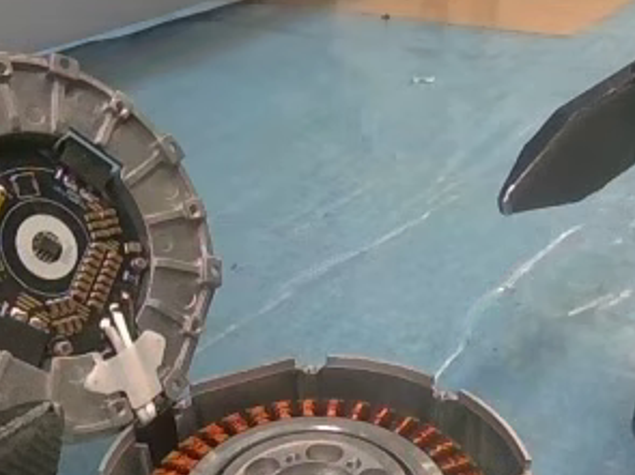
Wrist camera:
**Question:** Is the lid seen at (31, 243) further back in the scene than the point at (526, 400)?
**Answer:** No

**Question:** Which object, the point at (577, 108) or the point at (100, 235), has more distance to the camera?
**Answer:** The point at (577, 108)

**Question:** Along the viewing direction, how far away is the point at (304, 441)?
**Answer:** About 18.6cm

